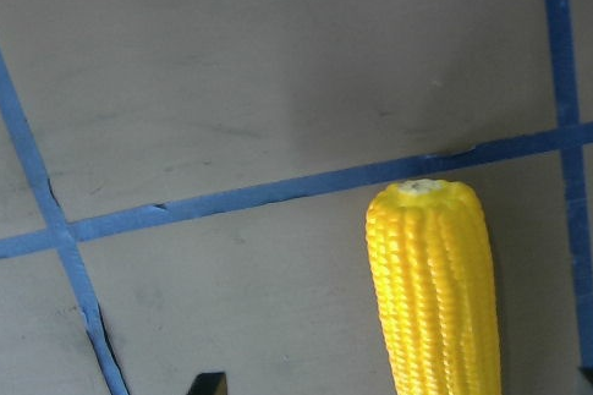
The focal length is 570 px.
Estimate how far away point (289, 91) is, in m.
0.247
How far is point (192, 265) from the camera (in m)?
0.272
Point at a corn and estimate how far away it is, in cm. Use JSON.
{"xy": [428, 242], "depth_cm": 21.9}
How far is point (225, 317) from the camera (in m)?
0.280
